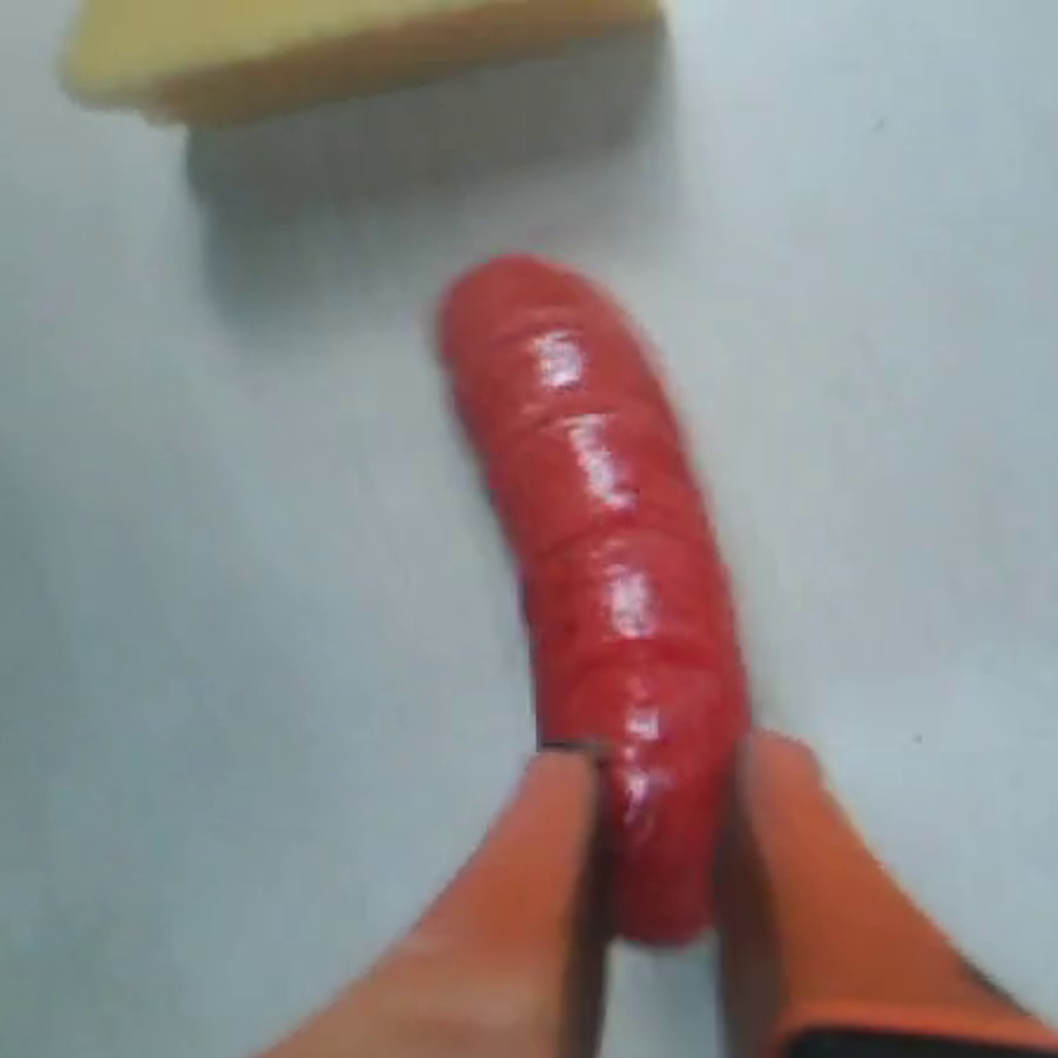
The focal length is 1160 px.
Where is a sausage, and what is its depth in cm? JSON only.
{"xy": [610, 567], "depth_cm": 14.3}
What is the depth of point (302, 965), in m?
0.192
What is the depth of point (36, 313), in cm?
17.8
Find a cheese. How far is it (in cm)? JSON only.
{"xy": [351, 48], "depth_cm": 14.0}
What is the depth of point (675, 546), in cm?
14.7
